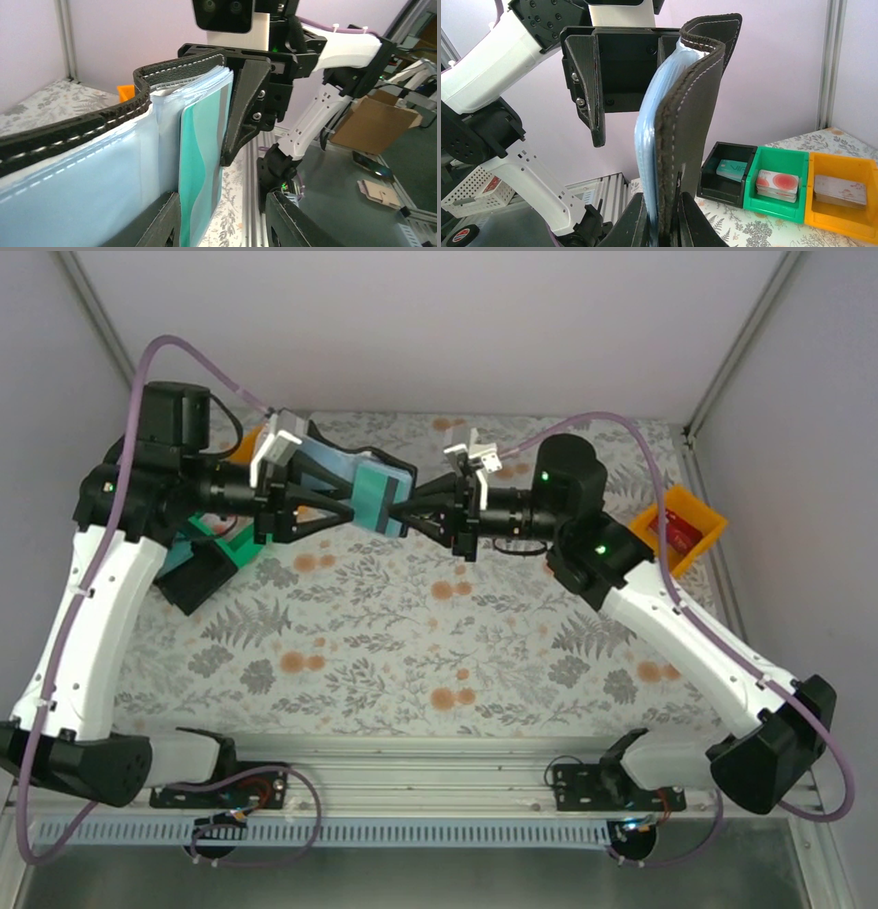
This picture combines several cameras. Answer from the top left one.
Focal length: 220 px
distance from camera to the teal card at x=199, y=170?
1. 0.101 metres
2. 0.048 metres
1
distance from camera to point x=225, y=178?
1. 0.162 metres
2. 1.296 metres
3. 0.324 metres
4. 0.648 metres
4
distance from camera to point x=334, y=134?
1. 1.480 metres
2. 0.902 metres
2
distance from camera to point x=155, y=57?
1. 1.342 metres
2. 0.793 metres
2
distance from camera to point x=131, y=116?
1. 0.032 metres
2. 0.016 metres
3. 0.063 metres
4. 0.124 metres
3
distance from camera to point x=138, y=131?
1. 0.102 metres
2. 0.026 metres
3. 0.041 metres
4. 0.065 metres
4
